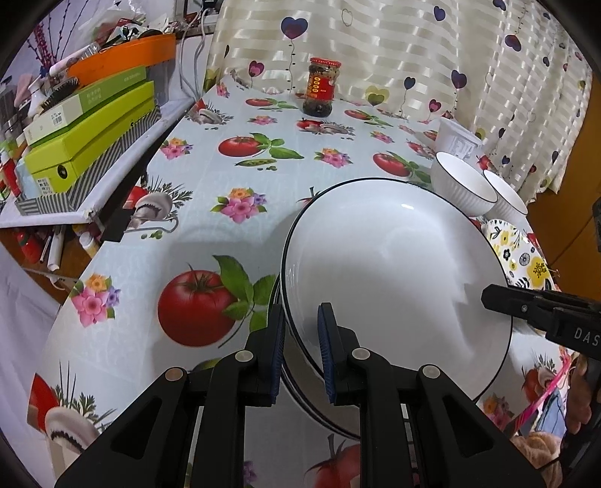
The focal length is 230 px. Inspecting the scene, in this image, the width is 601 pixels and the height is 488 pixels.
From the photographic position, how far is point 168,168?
26.9 cm

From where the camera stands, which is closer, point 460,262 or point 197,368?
point 197,368

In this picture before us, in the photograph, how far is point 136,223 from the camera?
0.677 feet

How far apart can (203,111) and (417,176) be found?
0.42 meters

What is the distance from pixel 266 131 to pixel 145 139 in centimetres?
24.3

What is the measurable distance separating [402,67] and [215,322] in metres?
0.72

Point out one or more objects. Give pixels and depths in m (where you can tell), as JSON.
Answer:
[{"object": "yellow flowered plate", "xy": [522, 259]}, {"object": "white tub", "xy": [456, 137], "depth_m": 0.363}, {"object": "red lid", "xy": [325, 62], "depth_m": 0.341}, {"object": "orange tray", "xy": [124, 60]}]

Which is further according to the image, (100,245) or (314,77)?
(314,77)

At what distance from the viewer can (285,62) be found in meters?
0.45

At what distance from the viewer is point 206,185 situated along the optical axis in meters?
0.25

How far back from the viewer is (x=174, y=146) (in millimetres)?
296

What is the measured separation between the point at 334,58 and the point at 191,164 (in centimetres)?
47.4

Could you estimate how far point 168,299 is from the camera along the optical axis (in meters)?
0.17

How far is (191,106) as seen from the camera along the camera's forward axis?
1.640 feet

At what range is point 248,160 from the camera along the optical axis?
29.5cm

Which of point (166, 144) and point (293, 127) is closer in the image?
point (166, 144)

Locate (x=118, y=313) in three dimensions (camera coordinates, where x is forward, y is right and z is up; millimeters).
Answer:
(147, -153, -52)

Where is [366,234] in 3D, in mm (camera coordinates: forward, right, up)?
(169, 51, 14)
